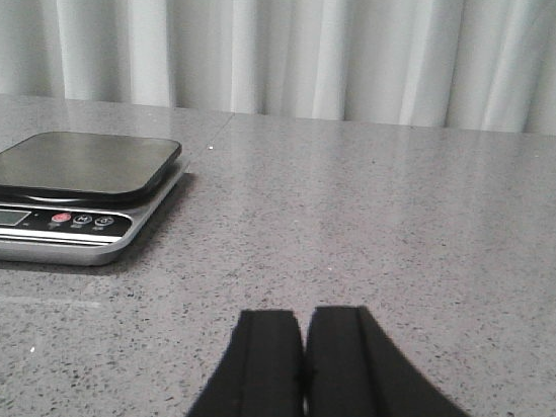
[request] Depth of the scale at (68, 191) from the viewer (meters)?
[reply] 0.358 metres.
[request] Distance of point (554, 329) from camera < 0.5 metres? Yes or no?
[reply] Yes.
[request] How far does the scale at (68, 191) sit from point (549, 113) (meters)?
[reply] 0.702 metres.
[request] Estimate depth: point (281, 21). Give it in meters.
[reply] 0.746 metres.
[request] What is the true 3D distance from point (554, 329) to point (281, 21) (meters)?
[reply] 0.594 metres.
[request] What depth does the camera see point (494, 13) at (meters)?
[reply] 0.711 metres.
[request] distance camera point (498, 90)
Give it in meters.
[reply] 0.743 metres.
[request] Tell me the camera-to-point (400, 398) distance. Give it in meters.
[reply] 0.074 metres.
